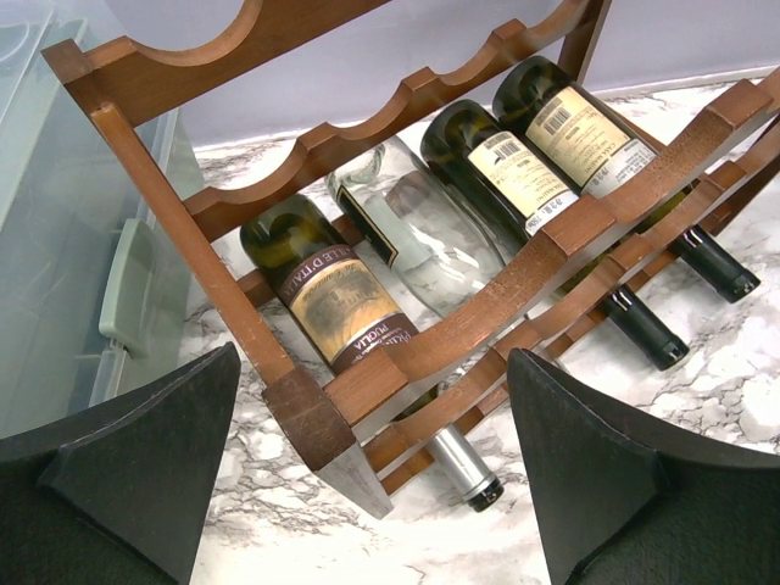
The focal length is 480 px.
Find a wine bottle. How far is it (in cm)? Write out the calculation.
Pixel: (418, 230)
Edge pixels: (378, 255), (447, 194)
Span in pixels = sqrt((447 - 378)^2 + (255 - 194)^2) = 92 px
True span: about 7.8 cm
Distance from the camera = focal length * true span / span in pixels = 480 * 7.8 / 92 = 40.7 cm
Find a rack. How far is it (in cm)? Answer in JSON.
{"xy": [123, 82], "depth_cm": 22.6}
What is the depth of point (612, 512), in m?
0.079
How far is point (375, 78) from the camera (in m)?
0.522
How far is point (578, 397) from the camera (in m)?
0.101
